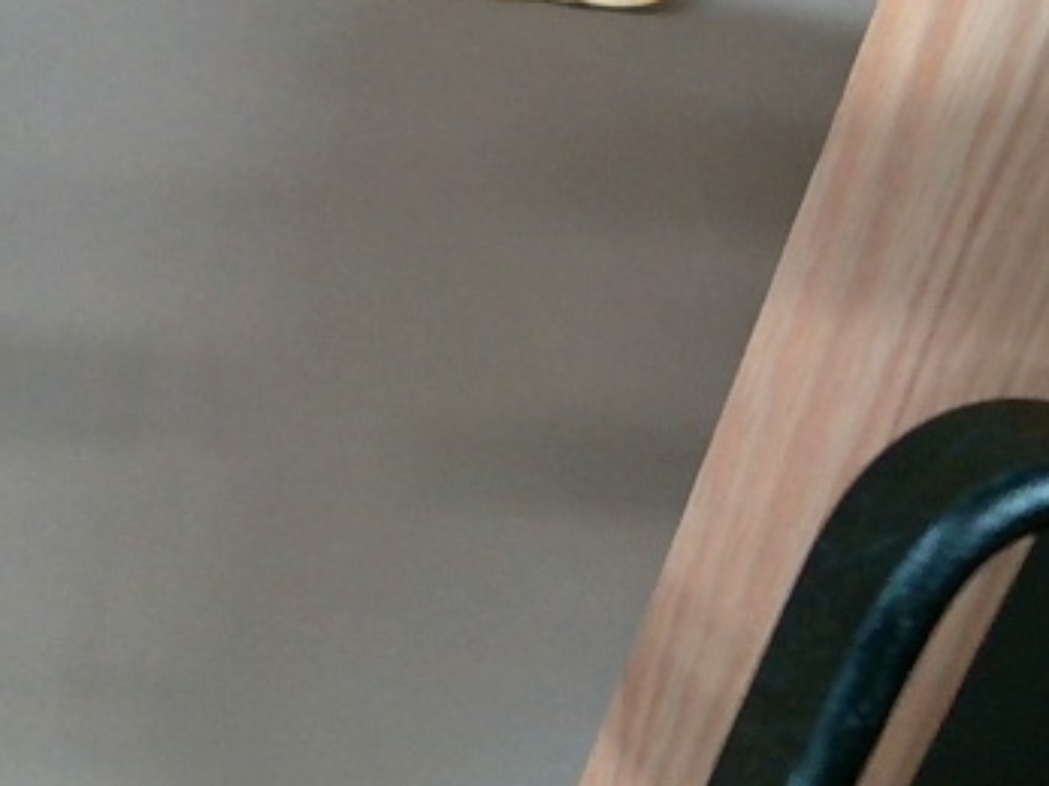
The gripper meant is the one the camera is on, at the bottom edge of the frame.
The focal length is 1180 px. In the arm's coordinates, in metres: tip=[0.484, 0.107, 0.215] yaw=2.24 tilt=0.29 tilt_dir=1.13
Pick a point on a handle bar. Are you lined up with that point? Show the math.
Handle bar: pixel (890, 642)
Spot straight below the gripper: (302, 273)
Error right in the image ≈ 0.047 m
Error up in the image ≈ 0.051 m (measured parallel to the ground, though from here the point appears below the landing spot)
Image right, in the arm's axes = (cos(yaw), sin(yaw)) = (cos(2.24), sin(2.24)) = (-0.620, 0.784)
Image up, in the arm's axes = (-sin(yaw), cos(yaw)) = (-0.784, -0.620)
Move = error right * image right + error up * image up = 0.047 * (-0.620, 0.784) + 0.051 * (-0.784, -0.620) = (-0.069, 0.005) m
New position = tip + move = (0.484, 0.107) + (-0.069, 0.005) = (0.415, 0.112) m
Length of the move = sqrt((-0.069)^2 + 0.005^2) = 0.069 m
Lined up (within 0.02 m)? 0.069 >= 0.02, so no
